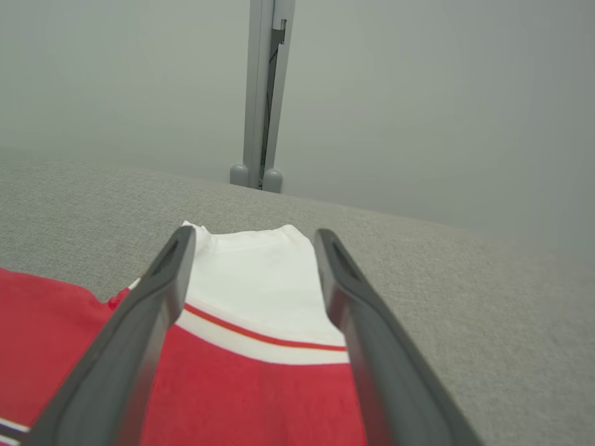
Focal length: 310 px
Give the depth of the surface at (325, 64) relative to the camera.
~48.7 centimeters
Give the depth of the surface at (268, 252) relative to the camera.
~23.8 centimeters
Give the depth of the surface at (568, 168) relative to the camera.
~53.3 centimeters
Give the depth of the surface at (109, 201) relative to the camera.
~26.2 centimeters
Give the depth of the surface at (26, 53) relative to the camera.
~51.6 centimeters
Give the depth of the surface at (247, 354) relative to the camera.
~16.2 centimeters
